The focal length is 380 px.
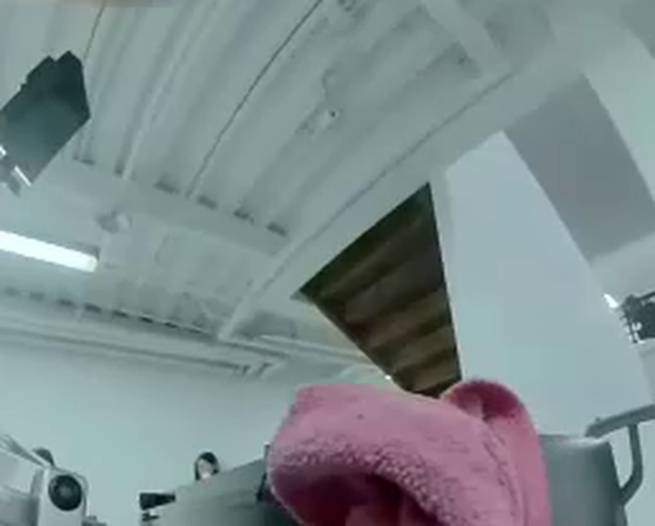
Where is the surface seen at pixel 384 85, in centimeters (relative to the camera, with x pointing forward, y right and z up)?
(183.8, 23.2, 84.7)

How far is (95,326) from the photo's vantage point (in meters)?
2.87

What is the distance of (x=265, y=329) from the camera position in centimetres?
336.5

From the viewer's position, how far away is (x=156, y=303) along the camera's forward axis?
10.781 feet

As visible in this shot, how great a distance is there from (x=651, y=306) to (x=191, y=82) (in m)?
6.93

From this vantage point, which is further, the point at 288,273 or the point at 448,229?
the point at 288,273

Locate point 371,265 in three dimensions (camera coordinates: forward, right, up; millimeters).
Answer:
(2656, 295, -13)

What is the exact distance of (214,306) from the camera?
3235 mm

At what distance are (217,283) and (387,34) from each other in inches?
83.47

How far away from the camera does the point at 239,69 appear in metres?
1.79

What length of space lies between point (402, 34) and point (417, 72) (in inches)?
7.91

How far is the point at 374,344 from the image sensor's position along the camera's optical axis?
10.121ft

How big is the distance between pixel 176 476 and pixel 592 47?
373.1cm

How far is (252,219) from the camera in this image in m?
2.63

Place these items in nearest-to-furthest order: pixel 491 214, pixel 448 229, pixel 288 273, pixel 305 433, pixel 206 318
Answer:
1. pixel 305 433
2. pixel 448 229
3. pixel 491 214
4. pixel 288 273
5. pixel 206 318

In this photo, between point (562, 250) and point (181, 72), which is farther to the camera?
point (562, 250)

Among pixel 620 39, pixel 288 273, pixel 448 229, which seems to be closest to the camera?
pixel 620 39

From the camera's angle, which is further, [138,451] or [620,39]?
[138,451]

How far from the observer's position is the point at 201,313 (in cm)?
343.1

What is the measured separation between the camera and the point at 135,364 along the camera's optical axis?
323.1 centimetres

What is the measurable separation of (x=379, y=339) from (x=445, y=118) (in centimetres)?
186.8

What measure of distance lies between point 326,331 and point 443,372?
3.735 feet

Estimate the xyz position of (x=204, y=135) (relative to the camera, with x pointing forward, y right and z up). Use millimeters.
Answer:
(2089, -639, 655)
